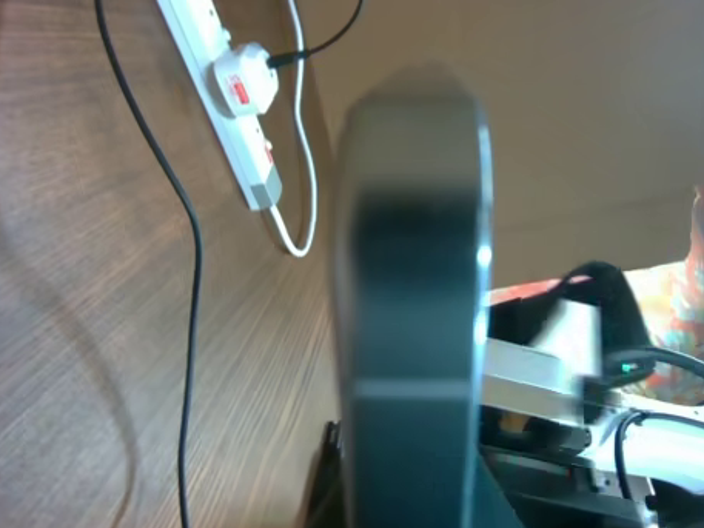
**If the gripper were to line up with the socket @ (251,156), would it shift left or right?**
Left.

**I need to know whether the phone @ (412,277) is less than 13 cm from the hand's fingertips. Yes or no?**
Yes.

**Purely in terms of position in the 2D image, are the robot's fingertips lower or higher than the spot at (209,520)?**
Higher.

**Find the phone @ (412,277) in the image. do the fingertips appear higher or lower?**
Lower.

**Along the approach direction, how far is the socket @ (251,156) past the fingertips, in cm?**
About 38.9 cm.

